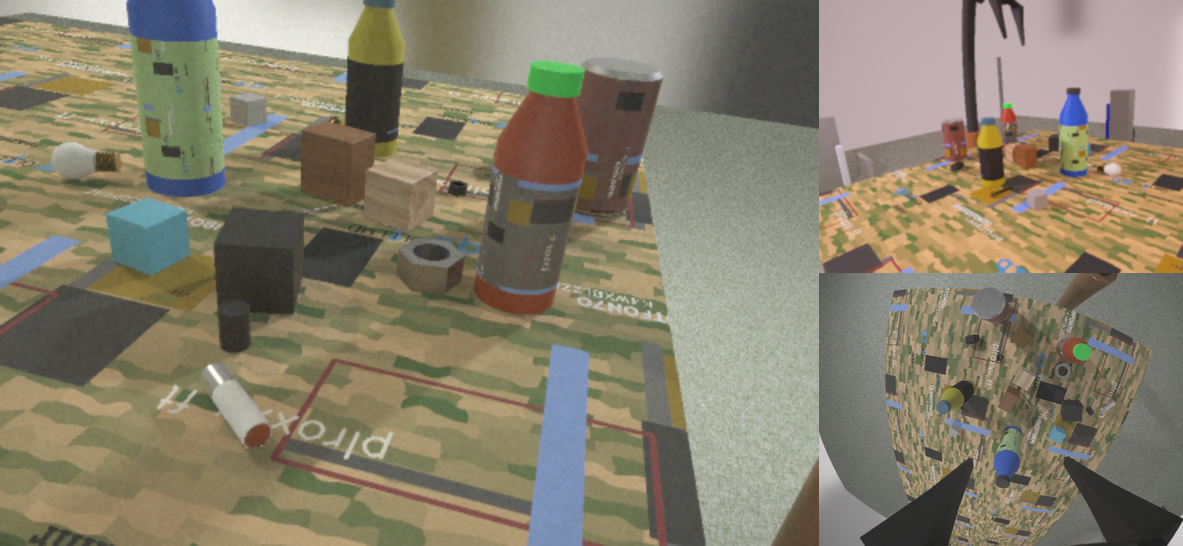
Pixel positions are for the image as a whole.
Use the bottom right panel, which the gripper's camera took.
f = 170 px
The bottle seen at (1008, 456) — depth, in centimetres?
I'd say 37.3 centimetres.
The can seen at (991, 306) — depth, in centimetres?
I'd say 27.5 centimetres.
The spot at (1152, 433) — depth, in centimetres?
I'd say 123.0 centimetres.
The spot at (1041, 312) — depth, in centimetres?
I'd say 36.6 centimetres.
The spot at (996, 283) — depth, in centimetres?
I'd say 103.0 centimetres.
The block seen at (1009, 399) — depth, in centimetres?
I'd say 41.2 centimetres.
